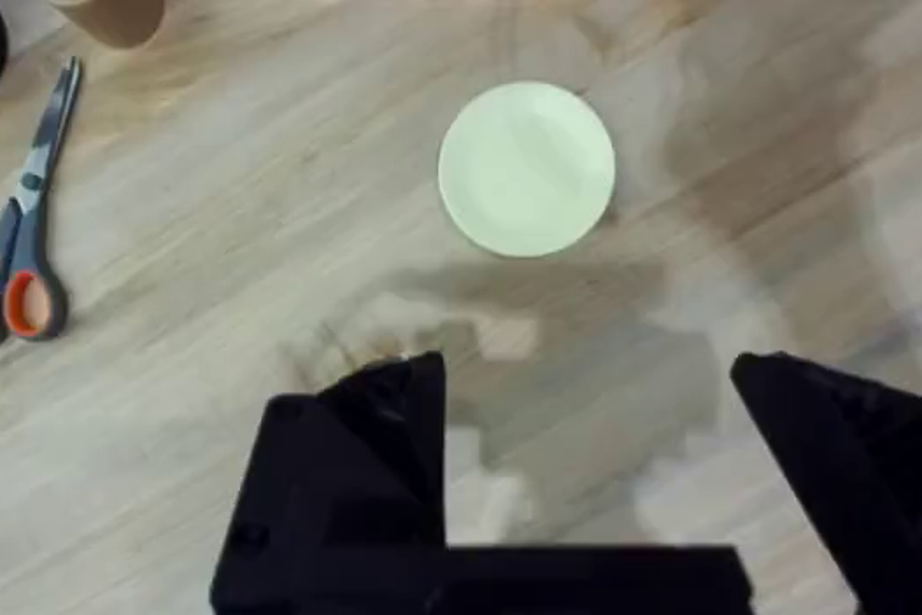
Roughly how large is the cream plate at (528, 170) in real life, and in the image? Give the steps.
Physical size ~ 11.7 cm
Edge pixels: (437, 169), (616, 169)
Size in pixels = 616 - 437 = 179 px
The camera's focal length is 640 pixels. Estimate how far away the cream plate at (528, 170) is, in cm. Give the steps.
Distance = focal length * physical size / size in pixels = 640 * 11.7 / 179 = 41.8 cm
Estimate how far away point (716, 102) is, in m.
0.42
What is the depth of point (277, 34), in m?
0.44
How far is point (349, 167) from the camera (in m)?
0.43
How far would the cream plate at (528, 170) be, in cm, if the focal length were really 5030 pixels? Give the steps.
Distance = focal length * physical size / size in pixels = 5030 * 11.7 / 179 = 328.8 cm
